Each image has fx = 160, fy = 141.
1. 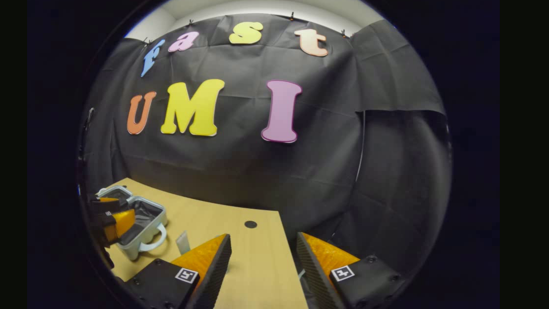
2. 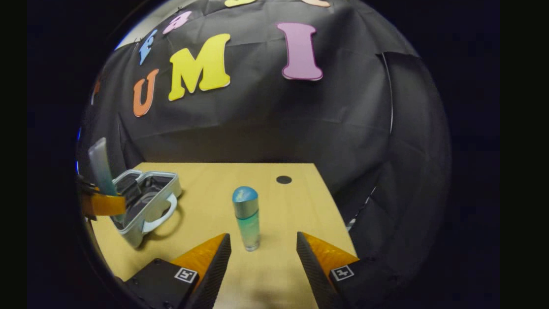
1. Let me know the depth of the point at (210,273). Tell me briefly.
6.5 centimetres from the camera.
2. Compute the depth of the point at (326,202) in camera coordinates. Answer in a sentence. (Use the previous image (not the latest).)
The camera is 83.3 centimetres from the point at (326,202).
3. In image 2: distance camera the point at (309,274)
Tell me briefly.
8.7 centimetres or so.
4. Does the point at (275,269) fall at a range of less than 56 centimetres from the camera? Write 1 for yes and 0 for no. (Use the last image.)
1
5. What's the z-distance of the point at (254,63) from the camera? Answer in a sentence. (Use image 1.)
It's roughly 70.7 centimetres from the lens.
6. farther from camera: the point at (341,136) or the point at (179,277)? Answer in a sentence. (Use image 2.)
The farther one is the point at (341,136).
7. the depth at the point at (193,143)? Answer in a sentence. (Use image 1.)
I'd estimate 72.5 centimetres.
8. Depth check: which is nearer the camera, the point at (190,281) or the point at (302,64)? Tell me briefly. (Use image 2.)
The point at (190,281), I think.
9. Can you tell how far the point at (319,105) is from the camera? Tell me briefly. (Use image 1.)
76.4 centimetres from the camera.
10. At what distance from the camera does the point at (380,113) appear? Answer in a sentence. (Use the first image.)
The camera is 70.5 centimetres from the point at (380,113).
